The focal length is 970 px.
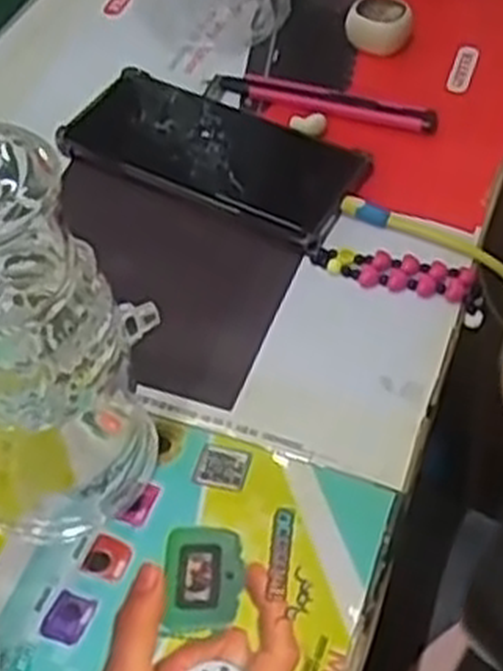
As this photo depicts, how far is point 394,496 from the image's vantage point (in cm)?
42.4

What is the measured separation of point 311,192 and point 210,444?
173mm

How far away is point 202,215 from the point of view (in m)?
0.530

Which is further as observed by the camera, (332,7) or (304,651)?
(332,7)

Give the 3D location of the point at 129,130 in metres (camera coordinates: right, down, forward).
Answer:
(-0.070, -0.118, 0.559)

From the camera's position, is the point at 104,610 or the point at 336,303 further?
the point at 336,303

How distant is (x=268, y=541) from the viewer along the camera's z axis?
1.352 feet

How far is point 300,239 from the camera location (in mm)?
505

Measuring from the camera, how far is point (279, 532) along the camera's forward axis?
1.357 ft

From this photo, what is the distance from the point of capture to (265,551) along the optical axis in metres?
0.409

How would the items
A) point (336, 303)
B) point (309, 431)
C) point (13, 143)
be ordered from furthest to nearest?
1. point (336, 303)
2. point (309, 431)
3. point (13, 143)

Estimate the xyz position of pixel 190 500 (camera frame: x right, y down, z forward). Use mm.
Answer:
(-25, 70, 425)

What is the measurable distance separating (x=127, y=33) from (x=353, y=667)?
42.5 cm

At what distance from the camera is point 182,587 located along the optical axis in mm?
401

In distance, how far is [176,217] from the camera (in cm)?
53.8

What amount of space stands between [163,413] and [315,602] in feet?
0.363

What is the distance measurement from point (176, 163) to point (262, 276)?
8.3cm

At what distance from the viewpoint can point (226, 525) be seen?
417 mm

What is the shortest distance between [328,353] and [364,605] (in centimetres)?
12.1

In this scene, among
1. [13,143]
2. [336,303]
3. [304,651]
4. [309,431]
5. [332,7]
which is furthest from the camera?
[332,7]

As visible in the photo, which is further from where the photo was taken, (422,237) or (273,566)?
(422,237)

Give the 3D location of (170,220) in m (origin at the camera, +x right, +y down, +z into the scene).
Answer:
(-0.045, -0.064, 0.539)

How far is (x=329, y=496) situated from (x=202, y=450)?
2.35 inches
